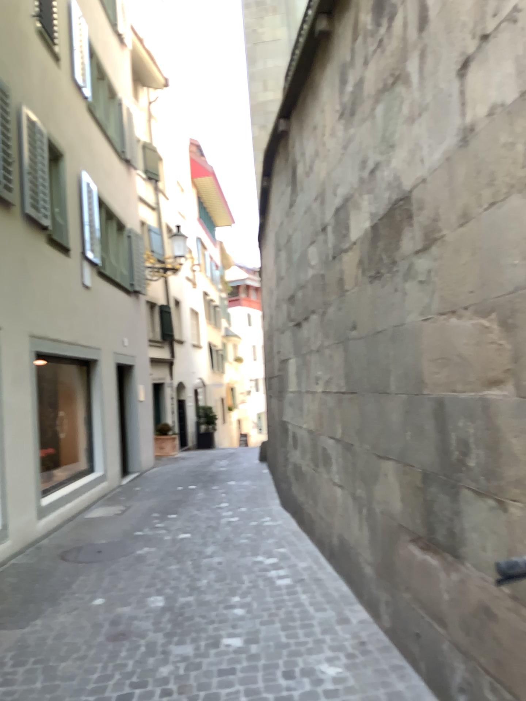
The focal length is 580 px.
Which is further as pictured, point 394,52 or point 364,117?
point 364,117

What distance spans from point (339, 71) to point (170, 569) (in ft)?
13.1

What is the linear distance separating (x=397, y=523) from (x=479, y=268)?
1.53m

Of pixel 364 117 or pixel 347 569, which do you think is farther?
pixel 347 569

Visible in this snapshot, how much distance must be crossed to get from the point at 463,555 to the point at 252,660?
1446 millimetres

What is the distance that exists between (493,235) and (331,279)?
88.2 inches

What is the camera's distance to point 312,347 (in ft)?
16.1

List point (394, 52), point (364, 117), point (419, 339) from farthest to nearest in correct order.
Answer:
1. point (364, 117)
2. point (394, 52)
3. point (419, 339)

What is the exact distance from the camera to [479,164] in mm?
2133

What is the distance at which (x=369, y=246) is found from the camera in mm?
3414

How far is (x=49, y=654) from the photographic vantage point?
345 centimetres

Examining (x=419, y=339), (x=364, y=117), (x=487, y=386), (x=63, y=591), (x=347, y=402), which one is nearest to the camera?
(x=487, y=386)

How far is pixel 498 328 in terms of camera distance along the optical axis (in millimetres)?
2029

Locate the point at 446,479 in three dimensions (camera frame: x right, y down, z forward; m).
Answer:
(0.78, 0.56, 2.47)

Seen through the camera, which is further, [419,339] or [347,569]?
[347,569]

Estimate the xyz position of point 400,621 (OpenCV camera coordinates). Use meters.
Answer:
(0.71, 1.42, 3.01)

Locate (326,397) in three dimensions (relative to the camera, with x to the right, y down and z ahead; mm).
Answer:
(483, 379, 4504)

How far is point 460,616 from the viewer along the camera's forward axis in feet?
7.74

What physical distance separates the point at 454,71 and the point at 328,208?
6.58 ft

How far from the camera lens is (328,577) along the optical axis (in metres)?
4.21

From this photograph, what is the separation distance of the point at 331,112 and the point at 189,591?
363 cm

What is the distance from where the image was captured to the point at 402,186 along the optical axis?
2.87 metres

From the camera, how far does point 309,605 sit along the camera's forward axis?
3740 millimetres
